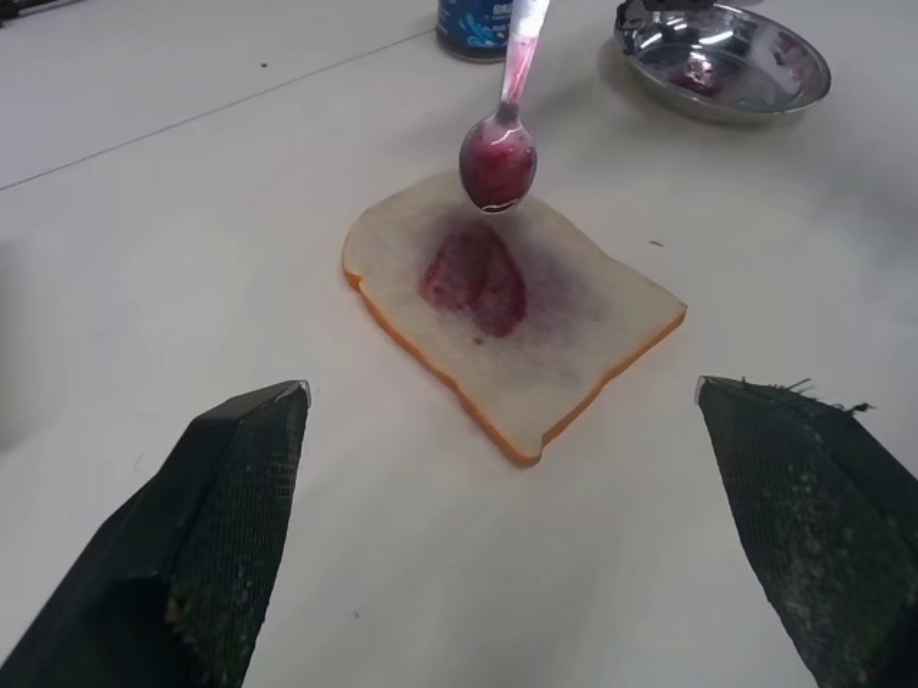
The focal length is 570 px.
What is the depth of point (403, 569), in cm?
17.5
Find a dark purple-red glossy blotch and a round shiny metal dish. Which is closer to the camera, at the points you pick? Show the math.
Dark purple-red glossy blotch: pixel (475, 280), depth ~ 24.1 cm
Round shiny metal dish: pixel (725, 56), depth ~ 39.2 cm
Depths: 24.1 < 39.2
Answer: dark purple-red glossy blotch
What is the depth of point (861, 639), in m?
0.063
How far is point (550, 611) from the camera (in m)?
0.171
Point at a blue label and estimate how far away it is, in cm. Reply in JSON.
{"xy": [475, 27], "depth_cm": 34.2}
